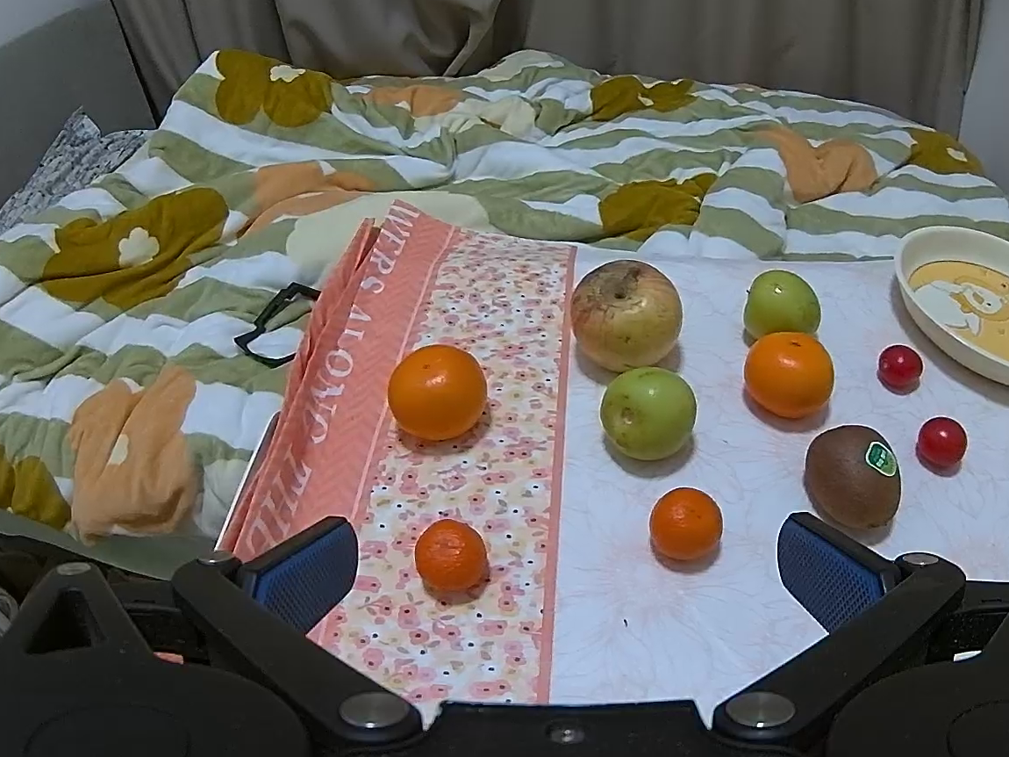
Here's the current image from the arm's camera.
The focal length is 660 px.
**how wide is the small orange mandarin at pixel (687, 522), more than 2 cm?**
Yep.

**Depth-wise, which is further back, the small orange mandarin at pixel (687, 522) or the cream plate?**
cream plate

